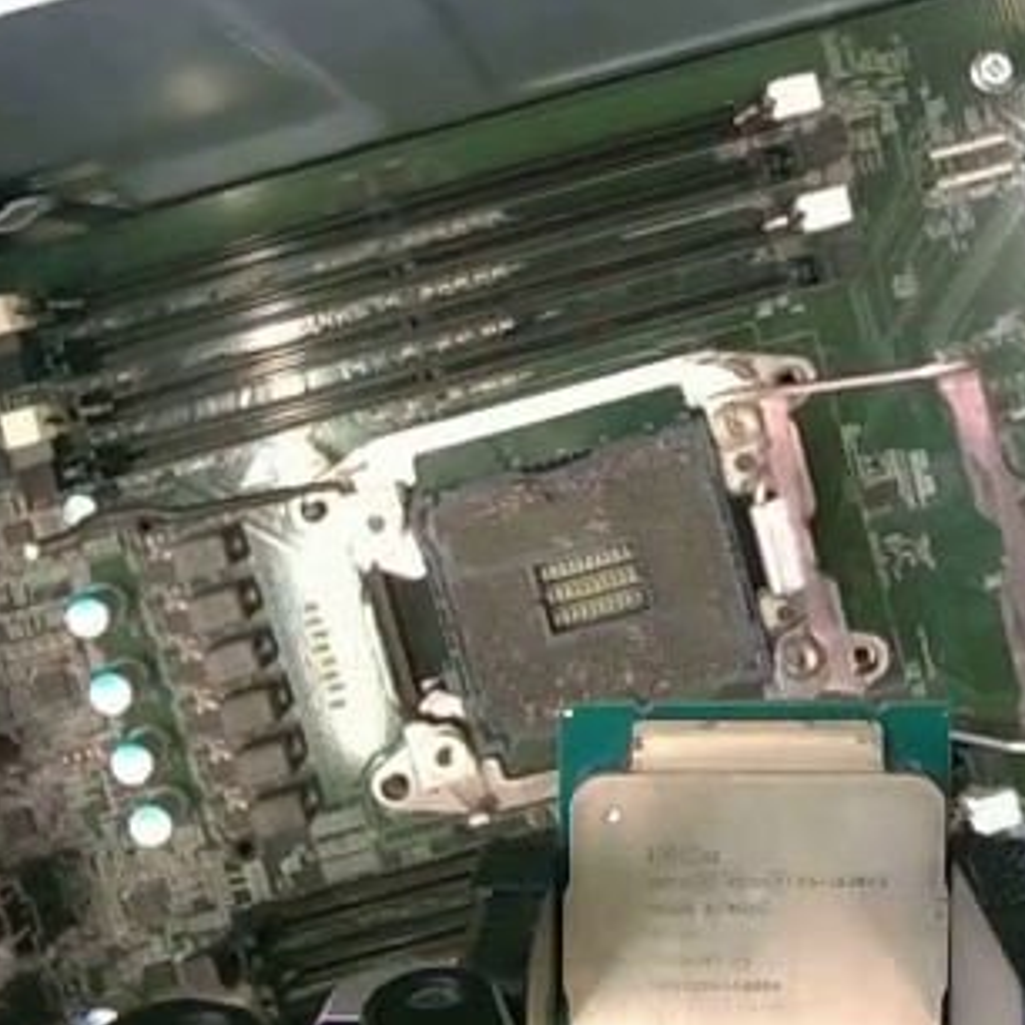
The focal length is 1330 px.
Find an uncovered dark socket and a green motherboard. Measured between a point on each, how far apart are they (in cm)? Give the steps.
Uncovered dark socket: pixel (584, 574), depth ≈ 25.5 cm
Green motherboard: pixel (949, 537), depth ≈ 25.9 cm
Offset across the image ≈ 7.1 cm
Depth offset = 25.9 − 25.5 = 0.4 cm
Straight-line distance = √(offset across the image² + depth offset²) = √(7.1² + 0.4²) = 7.1 cm
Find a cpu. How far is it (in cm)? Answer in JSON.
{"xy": [755, 952], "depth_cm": 14.5}
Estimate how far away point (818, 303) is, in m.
0.255
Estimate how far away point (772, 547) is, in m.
0.250
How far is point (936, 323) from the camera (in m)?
0.256
